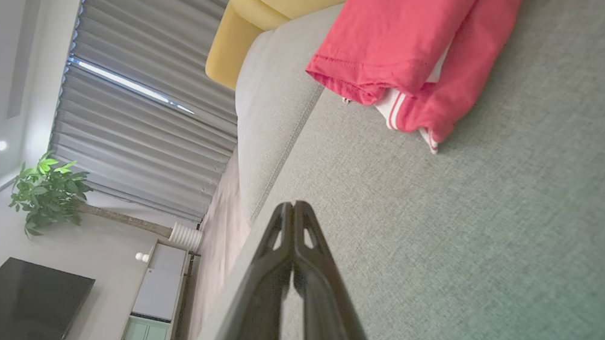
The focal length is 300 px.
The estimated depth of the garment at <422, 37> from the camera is 16.9 centimeters.
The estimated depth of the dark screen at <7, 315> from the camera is 189.4 centimeters.
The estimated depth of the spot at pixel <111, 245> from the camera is 304.1 centimeters.
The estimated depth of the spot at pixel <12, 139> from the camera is 304.5 centimeters.
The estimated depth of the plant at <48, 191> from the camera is 266.6 centimeters.
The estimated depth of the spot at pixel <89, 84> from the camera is 321.2 centimeters.
